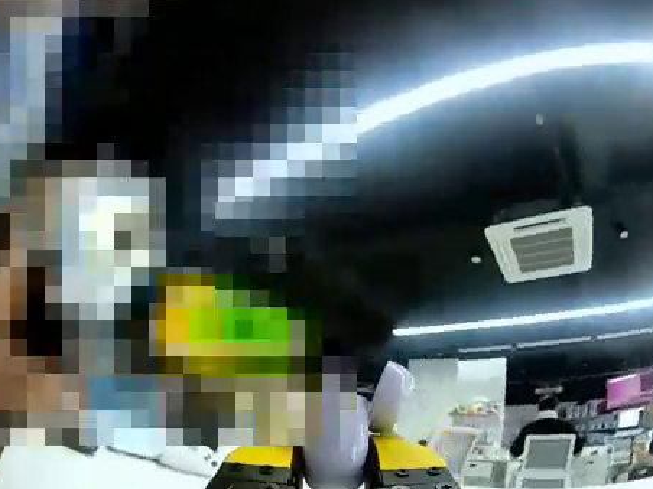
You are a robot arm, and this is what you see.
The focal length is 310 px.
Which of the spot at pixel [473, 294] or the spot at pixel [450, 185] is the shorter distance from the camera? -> the spot at pixel [450, 185]
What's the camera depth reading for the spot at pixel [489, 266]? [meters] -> 2.71 m
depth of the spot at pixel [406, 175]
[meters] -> 2.20 m
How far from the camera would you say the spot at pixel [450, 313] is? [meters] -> 3.60 m
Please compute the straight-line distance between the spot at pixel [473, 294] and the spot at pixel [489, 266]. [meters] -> 0.57 m
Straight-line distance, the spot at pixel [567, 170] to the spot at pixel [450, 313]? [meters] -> 2.46 m
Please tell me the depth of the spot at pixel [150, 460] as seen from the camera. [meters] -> 0.41 m
